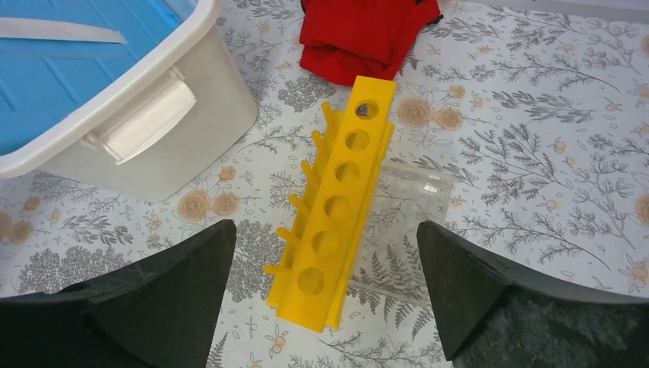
1. How much distance lies between the spot at pixel (x=242, y=303) and the spot at pixel (x=398, y=257), point to point, in cm? No need to be exact.
roughly 17 centimeters
2. Checking: how far is the spot at pixel (x=53, y=257) from the spot at pixel (x=269, y=314), in cm? No need to be exact.
roughly 29 centimeters
3. Which is the closer of the two, the spot at pixel (x=271, y=48) or the spot at pixel (x=269, y=314)?
the spot at pixel (x=269, y=314)
